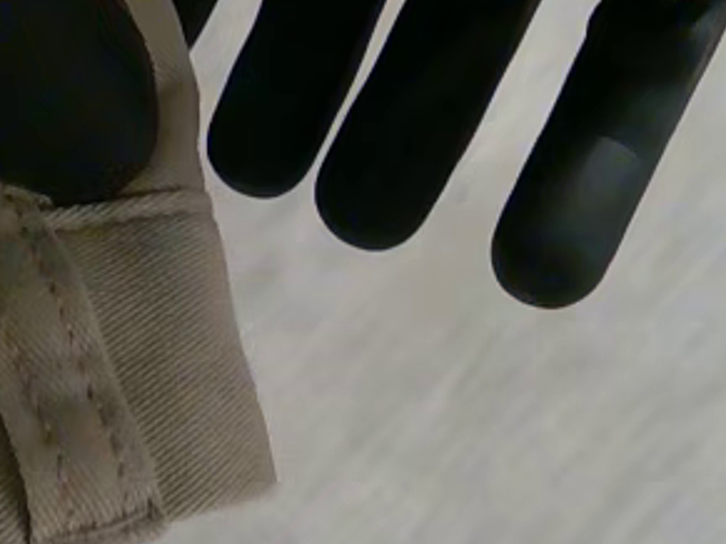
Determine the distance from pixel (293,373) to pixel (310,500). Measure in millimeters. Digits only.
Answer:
81
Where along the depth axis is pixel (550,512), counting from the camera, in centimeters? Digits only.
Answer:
63
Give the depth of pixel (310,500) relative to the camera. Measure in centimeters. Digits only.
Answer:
63
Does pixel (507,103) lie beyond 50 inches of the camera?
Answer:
nope
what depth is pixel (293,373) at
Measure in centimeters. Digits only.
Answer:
63
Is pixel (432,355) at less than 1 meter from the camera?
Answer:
yep
